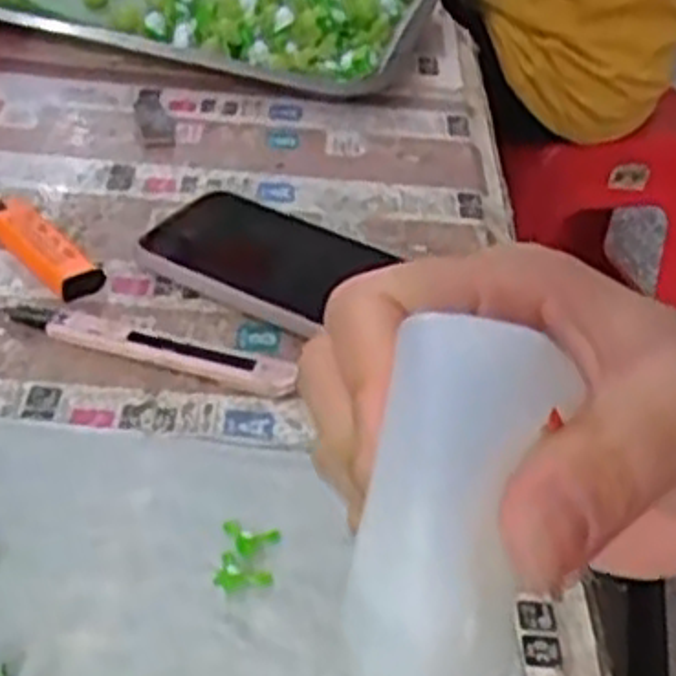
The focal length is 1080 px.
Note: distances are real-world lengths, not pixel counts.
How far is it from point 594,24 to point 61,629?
3.516 ft

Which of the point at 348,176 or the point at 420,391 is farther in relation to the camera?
the point at 348,176

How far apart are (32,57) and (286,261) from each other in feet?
0.93

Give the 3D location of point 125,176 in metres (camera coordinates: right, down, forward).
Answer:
(-0.119, -0.090, 0.607)

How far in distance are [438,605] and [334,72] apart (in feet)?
1.88

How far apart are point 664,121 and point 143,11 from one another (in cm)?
87.6

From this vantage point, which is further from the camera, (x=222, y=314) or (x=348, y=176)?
(x=348, y=176)

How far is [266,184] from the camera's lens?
60.6cm

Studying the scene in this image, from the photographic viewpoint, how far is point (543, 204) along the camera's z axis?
1.41m

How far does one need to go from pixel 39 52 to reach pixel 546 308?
1.897 ft

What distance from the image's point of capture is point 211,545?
38.2 centimetres

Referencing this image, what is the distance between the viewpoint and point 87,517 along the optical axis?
0.39 m

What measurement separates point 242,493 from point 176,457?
0.03 m

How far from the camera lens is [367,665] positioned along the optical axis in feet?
0.55

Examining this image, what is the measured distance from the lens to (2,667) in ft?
1.07

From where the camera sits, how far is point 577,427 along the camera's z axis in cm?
17.8

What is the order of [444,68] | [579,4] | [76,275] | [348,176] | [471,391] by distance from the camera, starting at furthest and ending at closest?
[579,4] > [444,68] > [348,176] > [76,275] > [471,391]

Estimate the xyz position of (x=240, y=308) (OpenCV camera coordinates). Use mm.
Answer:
(-45, -14, 501)

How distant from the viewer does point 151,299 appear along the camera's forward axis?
0.51m

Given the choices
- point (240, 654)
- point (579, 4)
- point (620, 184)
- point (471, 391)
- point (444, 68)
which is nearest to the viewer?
point (471, 391)

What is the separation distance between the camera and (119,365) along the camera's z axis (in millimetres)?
461

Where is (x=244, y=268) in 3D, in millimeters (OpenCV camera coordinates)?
(-45, -33, 517)

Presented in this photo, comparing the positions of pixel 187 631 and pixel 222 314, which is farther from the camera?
pixel 222 314
